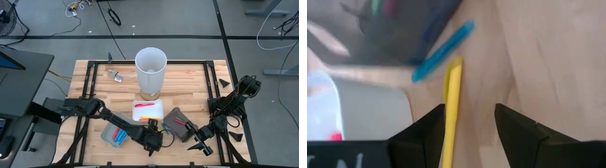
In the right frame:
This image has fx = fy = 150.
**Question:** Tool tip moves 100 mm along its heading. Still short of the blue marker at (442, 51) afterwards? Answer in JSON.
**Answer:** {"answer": false}

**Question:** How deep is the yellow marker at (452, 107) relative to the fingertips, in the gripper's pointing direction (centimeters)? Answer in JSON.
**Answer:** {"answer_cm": 3.7}

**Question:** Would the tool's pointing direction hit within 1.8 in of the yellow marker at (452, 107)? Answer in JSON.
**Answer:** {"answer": true}

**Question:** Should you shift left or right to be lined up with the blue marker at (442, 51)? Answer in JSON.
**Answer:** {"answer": "left"}

